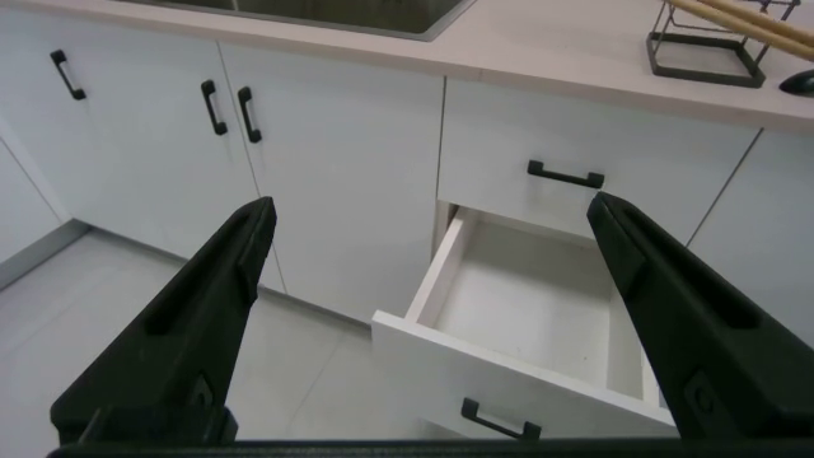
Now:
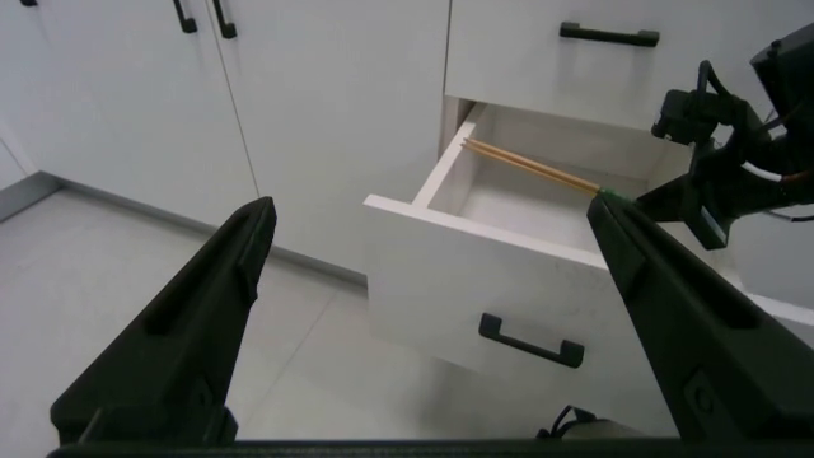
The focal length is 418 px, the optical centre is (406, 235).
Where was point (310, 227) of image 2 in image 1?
[321, 283]
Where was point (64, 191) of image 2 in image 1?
[93, 233]
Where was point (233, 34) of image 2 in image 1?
[258, 139]
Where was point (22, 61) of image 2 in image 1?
[66, 136]
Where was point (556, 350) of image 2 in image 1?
[520, 431]
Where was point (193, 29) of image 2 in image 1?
[224, 131]
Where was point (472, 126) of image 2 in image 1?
[461, 222]
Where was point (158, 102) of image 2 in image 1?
[188, 178]
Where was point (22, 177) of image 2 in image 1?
[58, 225]
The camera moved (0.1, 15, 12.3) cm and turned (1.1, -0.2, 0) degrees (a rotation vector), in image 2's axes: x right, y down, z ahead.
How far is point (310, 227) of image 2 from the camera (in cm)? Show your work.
In image 1: (321, 283)
Lens distortion: small
Corrected for the turn = (321, 283) rotated by (-1.1, 0.2, 0) degrees = (322, 291)
Disparity in y = 291 - 227 = 64 px
Pixels from centre = 291 - 235 = 56 px
Depth = (focal length · move down - pixels from centre · move ahead) / disparity = (418 · 15 - 56 · 12.3) / 64 = (6270 - 688.8) / 64 = 5581.2 / 64 = 87.2 cm
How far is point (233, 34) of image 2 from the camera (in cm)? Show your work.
In image 1: (258, 139)
Lens distortion: small
Corrected for the turn = (258, 139) rotated by (-1.1, 0.2, 0) degrees = (260, 148)
Disparity in y = 148 - 34 = 114 px
Pixels from centre = 148 - 235 = -87 px
Depth = (focal length · move down - pixels from centre · move ahead) / disparity = (418 · 15 - (-87) · 12.3) / 114 = (6270 - (-1070.1)) / 114 = 7340.1 / 114 = 64.4 cm
